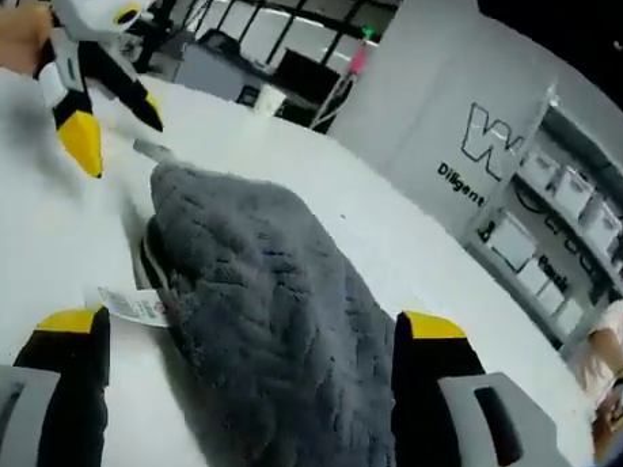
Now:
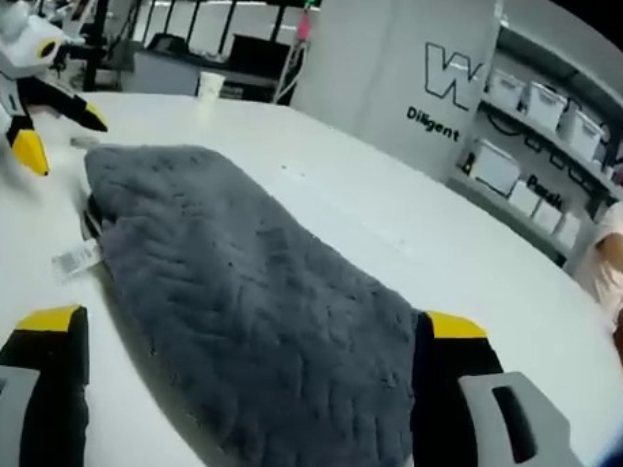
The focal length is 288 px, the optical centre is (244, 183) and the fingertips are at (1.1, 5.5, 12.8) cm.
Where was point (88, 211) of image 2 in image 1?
[147, 244]
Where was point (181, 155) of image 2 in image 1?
[265, 194]
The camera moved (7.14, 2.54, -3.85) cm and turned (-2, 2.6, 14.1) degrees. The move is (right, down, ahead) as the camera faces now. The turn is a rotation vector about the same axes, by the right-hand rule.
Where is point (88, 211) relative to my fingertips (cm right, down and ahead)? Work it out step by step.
Same point in image 1: (147, 244)
Lens distortion: too large to triangulate
Depth: about 22.5 cm
Right of the camera: about -13.7 cm
Down from the camera: about 2.5 cm
From the fingertips = (right, down, depth) - fingertips = (-13.7, 2.5, 22.5) - (1.1, 5.5, 12.8) = (-14.8, -3.0, 9.7) cm
Between the fingers? no
